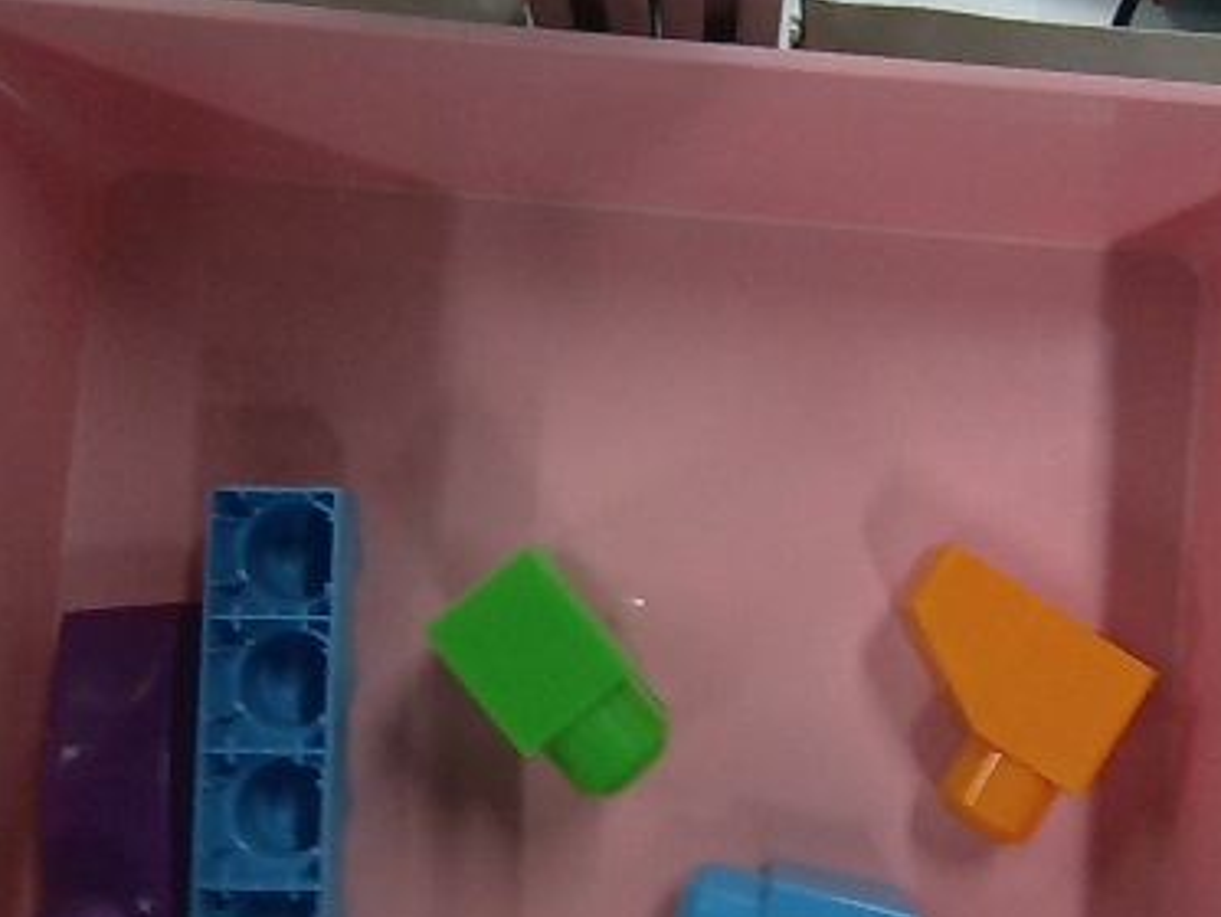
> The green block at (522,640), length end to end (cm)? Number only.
5.9
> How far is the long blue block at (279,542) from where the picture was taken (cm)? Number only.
37.8
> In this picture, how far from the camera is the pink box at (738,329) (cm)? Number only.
41.3
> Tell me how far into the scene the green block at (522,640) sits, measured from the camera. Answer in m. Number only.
0.364
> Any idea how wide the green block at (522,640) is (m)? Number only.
0.034
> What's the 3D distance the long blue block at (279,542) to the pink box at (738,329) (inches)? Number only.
5.2
